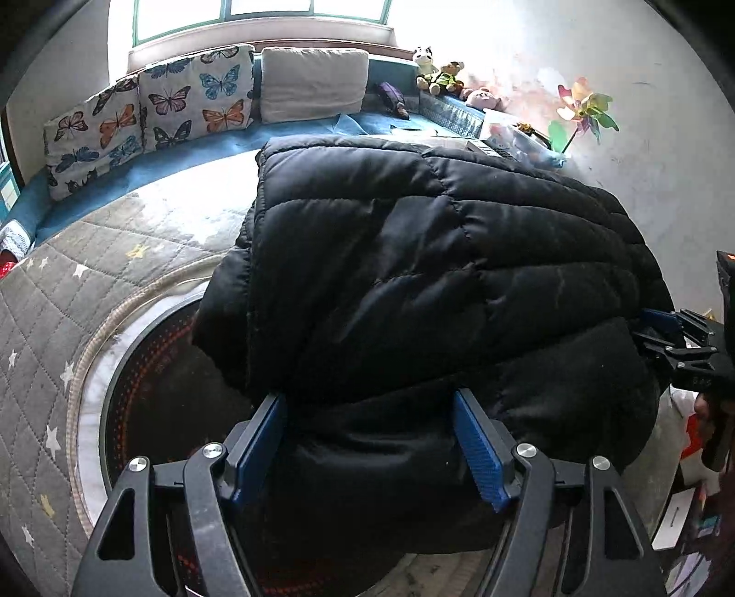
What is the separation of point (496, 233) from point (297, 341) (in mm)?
116

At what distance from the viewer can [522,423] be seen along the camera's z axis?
4.54 inches

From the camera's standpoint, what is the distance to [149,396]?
0.182 meters

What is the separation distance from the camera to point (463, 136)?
53.60 inches

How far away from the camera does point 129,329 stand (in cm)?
20.8

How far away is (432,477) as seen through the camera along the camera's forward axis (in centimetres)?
10.5

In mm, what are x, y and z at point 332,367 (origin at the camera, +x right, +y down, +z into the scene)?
(-16, 22, 119)

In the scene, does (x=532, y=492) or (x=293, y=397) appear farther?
(x=293, y=397)

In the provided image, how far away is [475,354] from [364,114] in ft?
5.557

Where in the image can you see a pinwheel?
(584,109)

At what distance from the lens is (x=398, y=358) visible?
120 millimetres

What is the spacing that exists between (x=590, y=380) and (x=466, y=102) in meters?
1.877

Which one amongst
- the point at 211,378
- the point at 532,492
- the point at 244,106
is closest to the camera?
the point at 532,492

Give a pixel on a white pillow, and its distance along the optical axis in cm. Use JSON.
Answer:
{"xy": [312, 83], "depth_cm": 113.1}

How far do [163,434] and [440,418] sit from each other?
8.28 inches

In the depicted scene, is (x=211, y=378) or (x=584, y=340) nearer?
(x=584, y=340)

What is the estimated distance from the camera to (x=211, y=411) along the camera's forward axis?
0.191m

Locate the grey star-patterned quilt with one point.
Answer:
(59, 294)

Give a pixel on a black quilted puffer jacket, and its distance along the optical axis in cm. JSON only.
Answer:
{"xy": [436, 275], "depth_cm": 12.7}

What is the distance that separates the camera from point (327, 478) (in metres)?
0.107

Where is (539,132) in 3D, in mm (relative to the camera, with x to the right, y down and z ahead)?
(906, -984, 1074)
